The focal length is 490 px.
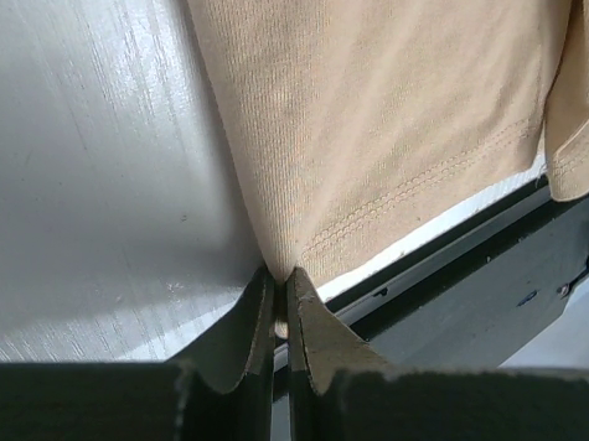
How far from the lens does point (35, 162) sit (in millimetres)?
92

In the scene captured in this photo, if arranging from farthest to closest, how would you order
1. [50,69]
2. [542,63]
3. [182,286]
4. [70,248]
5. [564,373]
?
1. [542,63]
2. [182,286]
3. [70,248]
4. [50,69]
5. [564,373]

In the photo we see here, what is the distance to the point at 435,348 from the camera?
26.1 cm

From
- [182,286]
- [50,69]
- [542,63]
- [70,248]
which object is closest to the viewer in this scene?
[50,69]

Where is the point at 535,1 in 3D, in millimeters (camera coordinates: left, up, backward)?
(-85, 78, -173)

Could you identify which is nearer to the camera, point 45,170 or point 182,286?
point 45,170

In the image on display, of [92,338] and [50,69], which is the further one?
[92,338]

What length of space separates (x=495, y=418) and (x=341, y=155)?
4.82 inches

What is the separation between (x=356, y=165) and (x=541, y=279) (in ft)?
0.672

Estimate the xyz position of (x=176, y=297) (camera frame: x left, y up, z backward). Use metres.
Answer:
(0.033, -0.021, -0.134)

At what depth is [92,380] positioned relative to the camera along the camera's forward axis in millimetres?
33

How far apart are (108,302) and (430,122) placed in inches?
4.75

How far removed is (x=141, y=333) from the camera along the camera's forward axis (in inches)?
5.25

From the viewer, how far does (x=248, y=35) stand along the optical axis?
10.9cm

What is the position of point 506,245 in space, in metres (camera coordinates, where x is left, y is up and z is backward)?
(-0.109, -0.013, -0.253)

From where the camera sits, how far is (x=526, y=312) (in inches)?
12.55

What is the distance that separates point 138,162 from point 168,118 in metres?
0.012

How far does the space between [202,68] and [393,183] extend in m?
0.091

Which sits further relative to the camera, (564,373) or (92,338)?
(92,338)

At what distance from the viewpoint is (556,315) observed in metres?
0.364

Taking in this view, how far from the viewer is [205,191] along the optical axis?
0.121 metres

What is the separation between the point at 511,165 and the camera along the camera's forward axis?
0.221 meters

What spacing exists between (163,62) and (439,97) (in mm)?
103
